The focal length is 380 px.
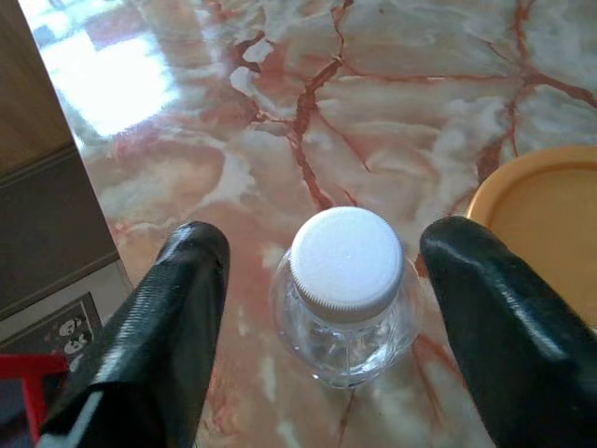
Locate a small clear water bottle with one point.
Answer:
(345, 300)

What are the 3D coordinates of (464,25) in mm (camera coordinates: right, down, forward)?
(142, -173, 332)

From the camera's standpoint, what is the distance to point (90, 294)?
3.365 feet

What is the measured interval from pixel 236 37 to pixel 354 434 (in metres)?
0.32

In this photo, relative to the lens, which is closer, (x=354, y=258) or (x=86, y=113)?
(x=354, y=258)

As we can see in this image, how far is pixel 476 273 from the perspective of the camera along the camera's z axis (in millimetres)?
77

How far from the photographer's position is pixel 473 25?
33.1 cm

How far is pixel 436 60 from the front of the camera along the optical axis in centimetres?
31.2

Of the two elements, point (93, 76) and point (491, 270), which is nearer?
point (491, 270)

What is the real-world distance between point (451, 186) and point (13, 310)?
3.918ft

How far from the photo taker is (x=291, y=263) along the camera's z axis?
87mm

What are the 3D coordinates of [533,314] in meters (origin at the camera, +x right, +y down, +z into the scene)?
(0.038, 0.015, 0.062)

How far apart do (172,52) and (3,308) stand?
1047 millimetres

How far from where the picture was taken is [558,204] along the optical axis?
0.599ft

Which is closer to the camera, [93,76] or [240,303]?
[240,303]

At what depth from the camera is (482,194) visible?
182mm

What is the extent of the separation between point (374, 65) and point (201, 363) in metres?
0.29

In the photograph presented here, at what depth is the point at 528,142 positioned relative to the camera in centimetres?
26.5
